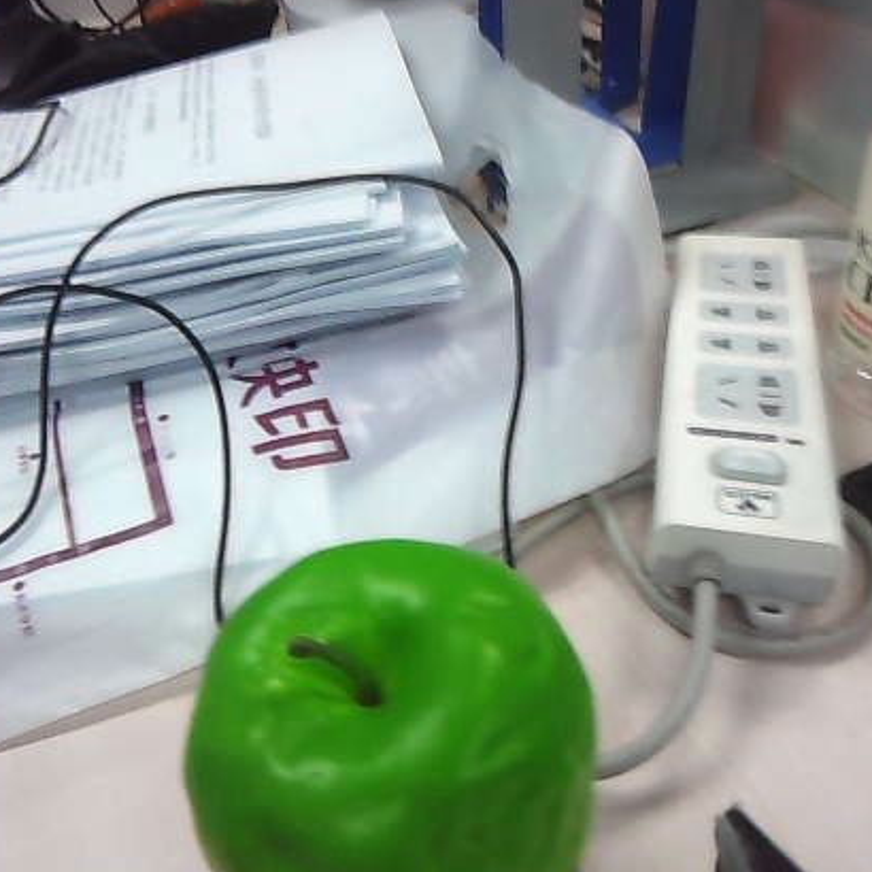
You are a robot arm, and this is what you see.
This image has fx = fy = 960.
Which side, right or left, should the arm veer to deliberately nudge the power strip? right
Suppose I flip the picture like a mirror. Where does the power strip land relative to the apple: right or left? left
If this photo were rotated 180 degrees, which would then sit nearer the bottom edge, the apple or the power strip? the power strip
